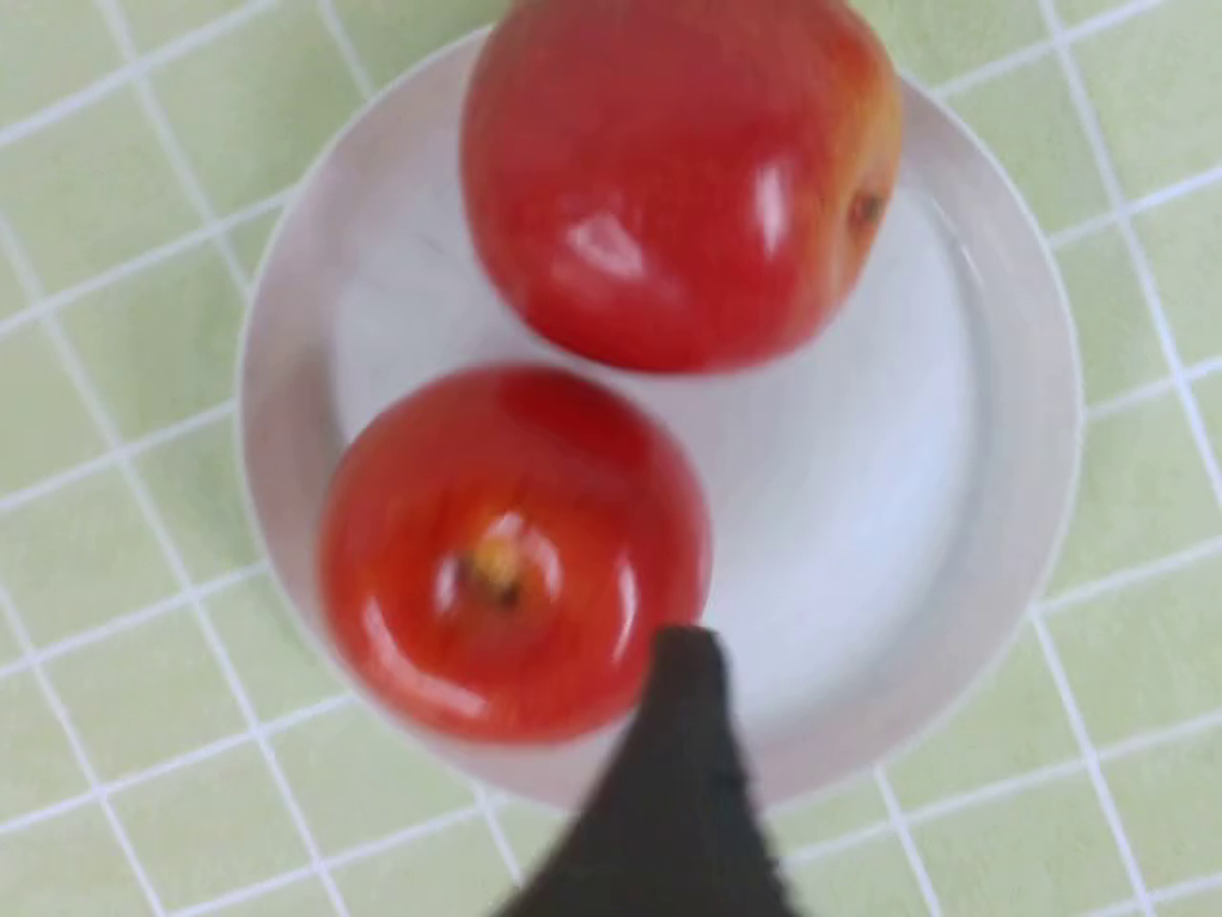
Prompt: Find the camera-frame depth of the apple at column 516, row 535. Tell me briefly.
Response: 8.2 inches.

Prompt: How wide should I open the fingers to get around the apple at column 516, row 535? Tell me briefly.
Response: 3.0 inches wide.

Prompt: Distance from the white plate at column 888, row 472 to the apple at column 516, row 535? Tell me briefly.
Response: The distance is about 4.0 inches.

